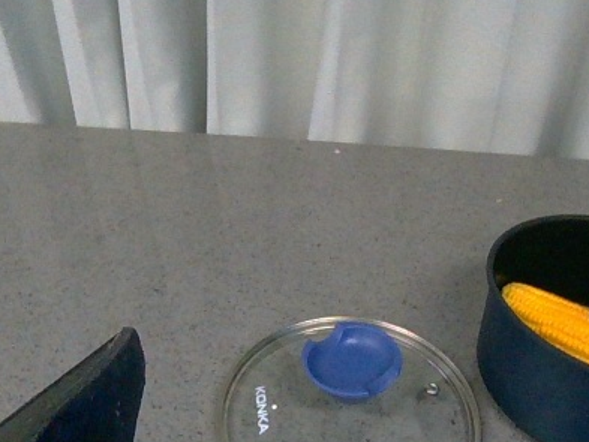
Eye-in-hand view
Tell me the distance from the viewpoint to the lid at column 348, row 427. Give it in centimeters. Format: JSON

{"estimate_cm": 37.9}

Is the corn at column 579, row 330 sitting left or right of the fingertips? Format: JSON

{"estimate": "right"}

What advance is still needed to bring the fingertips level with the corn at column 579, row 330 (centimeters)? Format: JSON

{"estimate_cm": 20.7}

